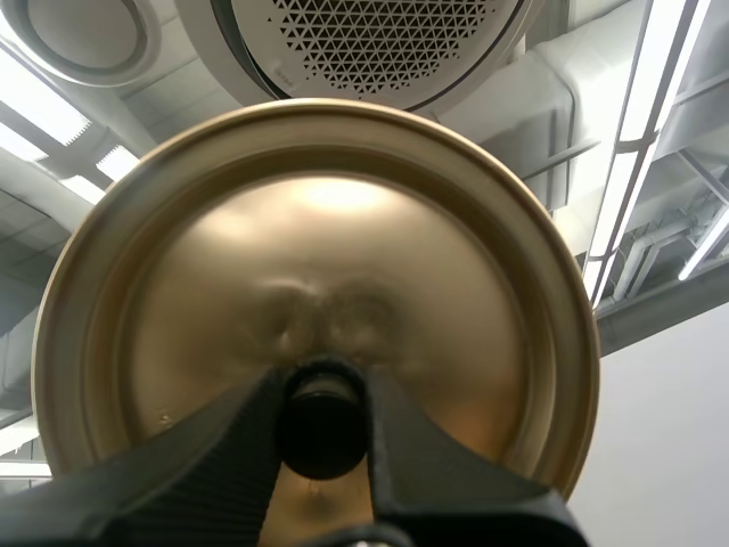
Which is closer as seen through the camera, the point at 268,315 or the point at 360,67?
the point at 268,315

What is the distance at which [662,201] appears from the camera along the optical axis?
4551 mm

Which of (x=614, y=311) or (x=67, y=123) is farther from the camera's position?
(x=614, y=311)

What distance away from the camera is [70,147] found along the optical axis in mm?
1286

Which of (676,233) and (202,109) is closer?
(202,109)

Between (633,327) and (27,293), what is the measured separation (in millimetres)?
6198

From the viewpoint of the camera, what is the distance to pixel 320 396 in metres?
0.12

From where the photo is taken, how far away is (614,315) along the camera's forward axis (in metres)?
5.74

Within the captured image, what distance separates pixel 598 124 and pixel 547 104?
0.41 meters

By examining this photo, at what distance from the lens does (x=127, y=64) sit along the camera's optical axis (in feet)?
3.99

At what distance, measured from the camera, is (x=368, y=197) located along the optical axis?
15.4 centimetres

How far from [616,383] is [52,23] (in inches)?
57.44

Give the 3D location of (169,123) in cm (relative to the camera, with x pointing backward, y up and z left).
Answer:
(-211.9, 71.8, 98.1)

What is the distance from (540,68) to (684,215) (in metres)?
3.80

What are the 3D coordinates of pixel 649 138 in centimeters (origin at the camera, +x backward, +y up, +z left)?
(-231.5, 70.9, -146.3)

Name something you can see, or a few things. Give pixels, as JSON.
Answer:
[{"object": "gold lid", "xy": [319, 250]}]

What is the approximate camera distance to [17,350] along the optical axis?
274.3cm

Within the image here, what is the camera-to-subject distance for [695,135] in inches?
110.75
